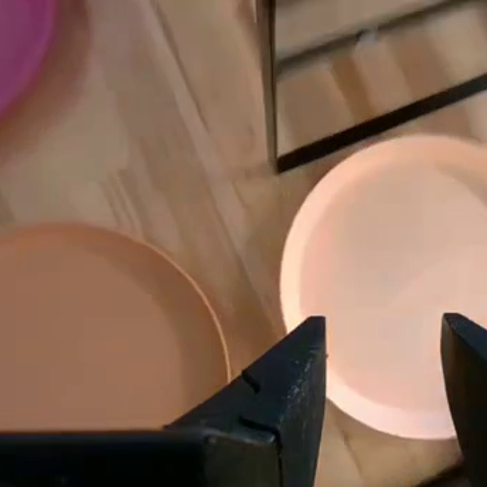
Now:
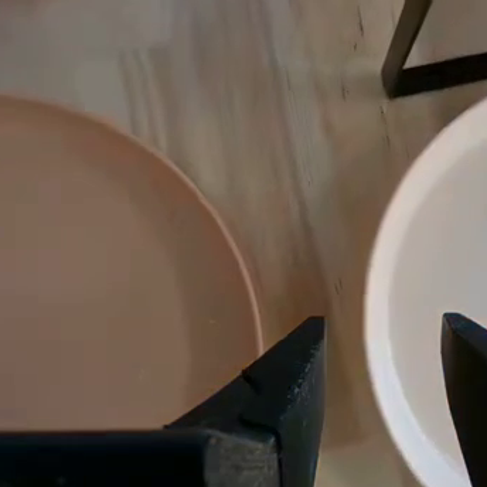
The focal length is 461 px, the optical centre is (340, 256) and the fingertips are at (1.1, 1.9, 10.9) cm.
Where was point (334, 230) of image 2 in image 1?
[258, 267]
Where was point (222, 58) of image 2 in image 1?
[166, 168]
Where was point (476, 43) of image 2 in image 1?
[325, 128]
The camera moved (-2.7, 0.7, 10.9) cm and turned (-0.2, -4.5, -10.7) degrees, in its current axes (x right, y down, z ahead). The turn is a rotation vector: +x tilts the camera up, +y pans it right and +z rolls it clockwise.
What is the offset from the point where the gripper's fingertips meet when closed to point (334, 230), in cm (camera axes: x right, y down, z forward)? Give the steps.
Match in image 1: (258, 267)
Lens distortion: small
Without the rotation = (258, 267) rotated by (0.2, 4.5, 10.7) degrees = (294, 253)
Parallax in x = 294 − 334 = -40 px
Pixels from centre = 294 − 340 = -46 px
Depth = (focal length × move right − pixels from centre × move ahead) ÷ parallax = (461 × (-2.7) − (-46) × 10.9) ÷ (-40) = (-1244.7 − (-501.4)) ÷ (-40) = -743.3 ÷ (-40) = 18.6 cm
Right of the camera = (x − centre x) × depth ÷ focal length = (334 − 340) × 18.6 ÷ 461 = -0.2 cm
Down from the camera = (y − centre y) × depth ÷ focal length = (230 − 256) × 18.6 ÷ 461 = -1.0 cm
From the fingertips = (right, down, depth) − fingertips = (-0.2, -1.0, 18.6) − (1.1, 1.9, 10.9) = (-1.3, -2.9, 7.7) cm
If I closed now, would that point be between the fingertips? no
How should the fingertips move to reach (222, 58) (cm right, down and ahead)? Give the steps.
Match in image 1: (166, 168)
Lens distortion: small
Without the rotation = (166, 168) rotated by (0.2, 4.5, 10.7) degrees = (225, 142)
Parallax in y = 142 − 58 = 84 px
Pixels from centre = 142 − 256 = -114 px
Depth = (focal length × move down − pixels from centre × move ahead) ÷ parallax = (461 × 0.7 − (-114) × 10.9) ÷ 84 = (322.7 − (-1242.6)) ÷ 84 = 1565.3 ÷ 84 = 18.6 cm
Right of the camera = (x − centre x) × depth ÷ focal length = (222 − 340) × 18.6 ÷ 461 = -4.8 cm
Down from the camera = (y − centre y) × depth ÷ focal length = (58 − 256) × 18.6 ÷ 461 = -8.0 cm
From the fingertips = (right, down, depth) − fingertips = (-4.8, -8.0, 18.6) − (1.1, 1.9, 10.9) = (-5.9, -9.9, 7.7) cm
If I closed now, would that point be between the fingertips? no
